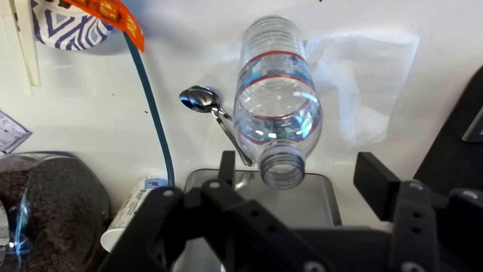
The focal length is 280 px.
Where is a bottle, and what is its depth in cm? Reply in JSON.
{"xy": [277, 114], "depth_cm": 17.7}
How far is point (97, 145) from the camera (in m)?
0.423
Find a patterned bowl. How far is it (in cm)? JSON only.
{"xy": [69, 29], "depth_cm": 27.9}
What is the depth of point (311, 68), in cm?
31.8
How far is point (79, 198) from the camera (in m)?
0.414
